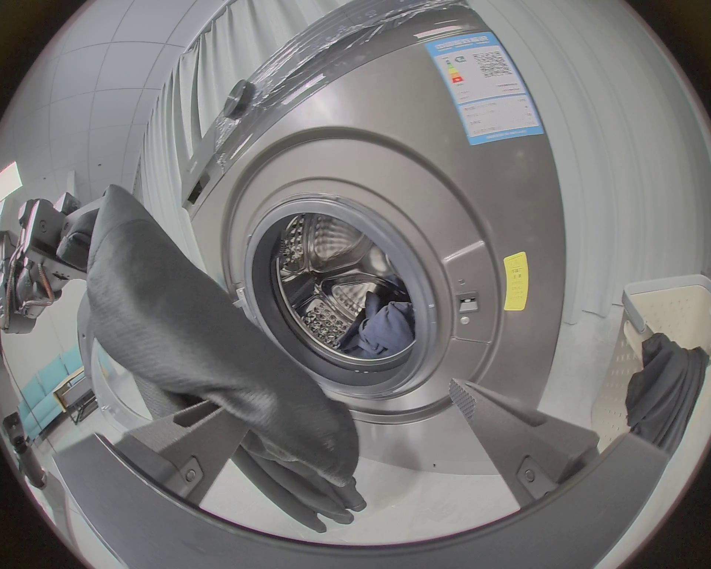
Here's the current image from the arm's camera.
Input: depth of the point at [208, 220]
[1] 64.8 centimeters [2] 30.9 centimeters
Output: [2]
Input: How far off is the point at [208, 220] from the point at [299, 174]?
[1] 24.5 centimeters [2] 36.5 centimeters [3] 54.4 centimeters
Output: [1]
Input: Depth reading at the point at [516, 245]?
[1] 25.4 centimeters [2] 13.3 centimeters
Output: [2]
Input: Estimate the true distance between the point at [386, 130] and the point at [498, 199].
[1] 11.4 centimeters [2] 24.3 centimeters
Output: [1]
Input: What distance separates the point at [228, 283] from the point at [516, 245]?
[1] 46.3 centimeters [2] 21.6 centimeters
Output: [1]
